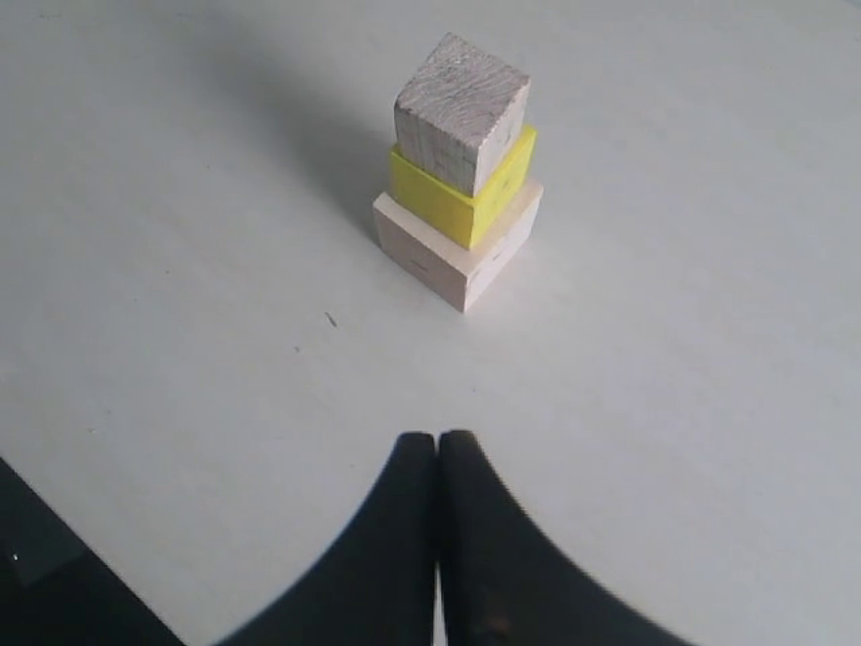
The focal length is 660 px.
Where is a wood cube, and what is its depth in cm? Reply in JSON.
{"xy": [462, 106], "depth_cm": 32.0}
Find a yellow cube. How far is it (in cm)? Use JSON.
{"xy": [462, 216], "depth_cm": 37.8}
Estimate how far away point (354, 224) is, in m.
0.515
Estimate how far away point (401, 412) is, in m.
0.465
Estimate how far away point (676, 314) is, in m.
0.482
